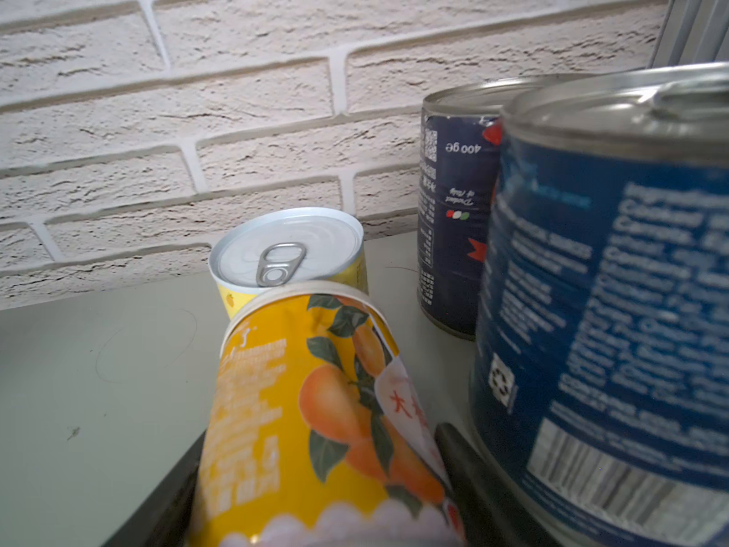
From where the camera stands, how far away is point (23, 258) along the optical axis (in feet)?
0.923

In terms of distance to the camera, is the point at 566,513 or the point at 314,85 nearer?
the point at 566,513

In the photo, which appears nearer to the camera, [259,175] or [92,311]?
[92,311]

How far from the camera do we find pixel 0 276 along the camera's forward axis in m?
0.287

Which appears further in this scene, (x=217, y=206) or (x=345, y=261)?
(x=217, y=206)

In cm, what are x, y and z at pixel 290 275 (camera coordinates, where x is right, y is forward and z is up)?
(-3.2, 12.5, -0.1)

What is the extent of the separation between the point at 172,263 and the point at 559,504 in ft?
1.159

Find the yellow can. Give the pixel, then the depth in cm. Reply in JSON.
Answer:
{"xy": [287, 251], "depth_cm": 14.2}

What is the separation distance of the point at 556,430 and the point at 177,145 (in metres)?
0.312

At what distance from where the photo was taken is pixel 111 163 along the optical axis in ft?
0.830

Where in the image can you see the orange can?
[287, 402]

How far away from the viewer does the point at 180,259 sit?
315 millimetres

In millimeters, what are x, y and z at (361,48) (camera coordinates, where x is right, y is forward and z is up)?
(-4, 246, 171)

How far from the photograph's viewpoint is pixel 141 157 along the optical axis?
255 millimetres

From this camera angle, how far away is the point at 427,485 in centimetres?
6.1

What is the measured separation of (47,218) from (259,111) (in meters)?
0.237

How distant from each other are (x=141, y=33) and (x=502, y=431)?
12.74 inches

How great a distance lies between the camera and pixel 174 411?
0.143 meters

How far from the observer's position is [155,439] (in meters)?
0.132
